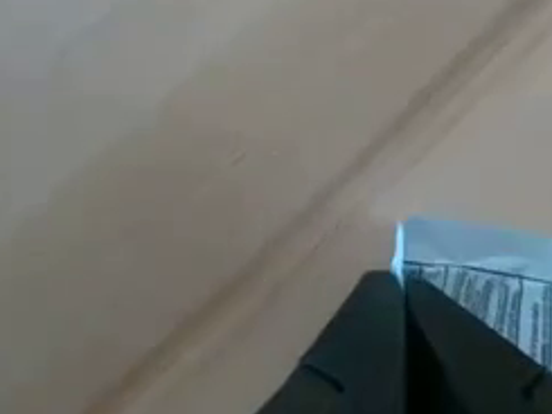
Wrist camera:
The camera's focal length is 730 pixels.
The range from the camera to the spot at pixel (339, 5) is 132 mm.
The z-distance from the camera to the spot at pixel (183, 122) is 129 mm.
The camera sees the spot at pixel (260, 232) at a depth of 129 mm.
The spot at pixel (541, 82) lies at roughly 135 mm from the camera.
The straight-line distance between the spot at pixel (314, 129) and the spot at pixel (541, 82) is 45 mm.
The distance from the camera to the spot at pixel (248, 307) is 128 mm.
